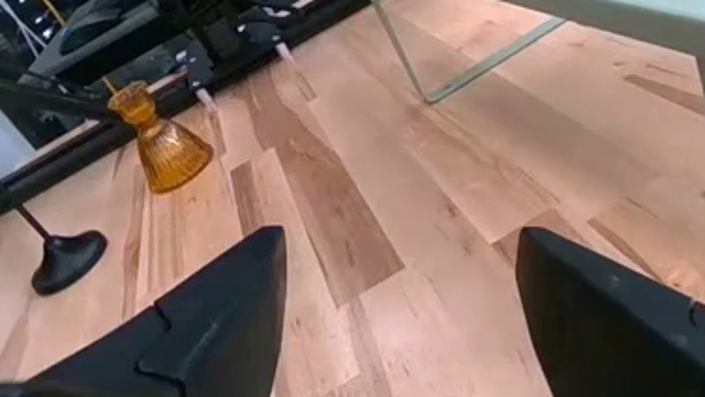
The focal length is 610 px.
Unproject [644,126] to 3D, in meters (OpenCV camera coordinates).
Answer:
(0.164, -0.041, 0.349)

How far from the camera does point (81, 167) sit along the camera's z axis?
2.446 ft

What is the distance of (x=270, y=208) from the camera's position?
1.514 ft

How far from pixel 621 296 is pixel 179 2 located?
0.662m

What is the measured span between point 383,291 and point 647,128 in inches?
6.82

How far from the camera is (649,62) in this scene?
0.391m

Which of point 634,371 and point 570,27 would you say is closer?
point 634,371

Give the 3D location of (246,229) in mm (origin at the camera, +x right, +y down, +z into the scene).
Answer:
(-78, 22, 455)

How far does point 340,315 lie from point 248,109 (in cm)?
35.2

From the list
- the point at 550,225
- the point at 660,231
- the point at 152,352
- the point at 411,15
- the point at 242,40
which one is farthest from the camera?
the point at 242,40

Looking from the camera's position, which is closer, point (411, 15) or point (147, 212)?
point (147, 212)

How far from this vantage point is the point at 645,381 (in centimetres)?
7.2

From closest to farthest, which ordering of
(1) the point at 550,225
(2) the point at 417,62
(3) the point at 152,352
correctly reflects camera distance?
(3) the point at 152,352 → (1) the point at 550,225 → (2) the point at 417,62

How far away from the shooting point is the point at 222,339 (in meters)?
0.072

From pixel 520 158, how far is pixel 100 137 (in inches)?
21.92

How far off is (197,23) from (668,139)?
0.527 m

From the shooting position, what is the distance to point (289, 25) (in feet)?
2.434

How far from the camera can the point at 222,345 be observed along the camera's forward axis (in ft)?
0.235

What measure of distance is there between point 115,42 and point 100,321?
0.684 metres

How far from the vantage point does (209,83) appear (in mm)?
726

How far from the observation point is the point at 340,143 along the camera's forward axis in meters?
0.492

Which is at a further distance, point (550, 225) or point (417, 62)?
point (417, 62)

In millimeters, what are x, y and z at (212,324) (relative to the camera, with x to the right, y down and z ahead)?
(-16, 14, 71)
